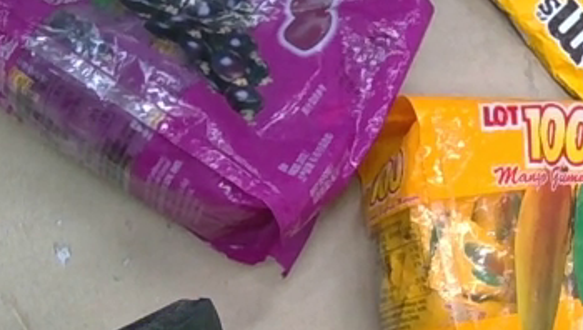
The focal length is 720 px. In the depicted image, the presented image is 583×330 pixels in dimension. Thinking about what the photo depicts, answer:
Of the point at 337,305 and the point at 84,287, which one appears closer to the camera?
the point at 84,287

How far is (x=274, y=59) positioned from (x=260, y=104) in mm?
23

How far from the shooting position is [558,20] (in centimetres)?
39.3

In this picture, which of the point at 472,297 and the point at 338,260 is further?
the point at 338,260

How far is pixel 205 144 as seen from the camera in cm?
26.5

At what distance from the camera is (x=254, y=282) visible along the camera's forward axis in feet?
1.035

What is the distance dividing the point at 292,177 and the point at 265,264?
6.4 centimetres

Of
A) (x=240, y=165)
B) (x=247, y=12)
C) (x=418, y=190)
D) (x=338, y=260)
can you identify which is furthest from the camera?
(x=338, y=260)

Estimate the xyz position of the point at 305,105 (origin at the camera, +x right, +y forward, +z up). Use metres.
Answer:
(0.007, 0.292, 0.023)

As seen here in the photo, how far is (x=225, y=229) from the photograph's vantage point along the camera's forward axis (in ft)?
0.956

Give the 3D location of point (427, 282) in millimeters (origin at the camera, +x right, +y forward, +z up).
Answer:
(54, 281, -47)

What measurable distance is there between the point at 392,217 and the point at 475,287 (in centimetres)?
4.6

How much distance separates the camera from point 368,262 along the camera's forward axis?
0.333m

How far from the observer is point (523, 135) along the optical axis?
0.976 ft

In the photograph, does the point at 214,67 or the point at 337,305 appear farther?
the point at 337,305

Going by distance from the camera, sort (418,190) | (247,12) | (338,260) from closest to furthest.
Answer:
(418,190)
(247,12)
(338,260)

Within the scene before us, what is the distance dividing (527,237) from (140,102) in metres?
0.159

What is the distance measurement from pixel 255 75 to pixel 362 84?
0.043 meters

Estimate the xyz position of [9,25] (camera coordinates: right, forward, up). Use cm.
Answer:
(-8.9, 26.4, 4.5)

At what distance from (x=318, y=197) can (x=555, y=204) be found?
0.354 feet

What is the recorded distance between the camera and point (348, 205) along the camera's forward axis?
0.339 meters

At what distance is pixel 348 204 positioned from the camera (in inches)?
13.35

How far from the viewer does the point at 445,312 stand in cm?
27.4
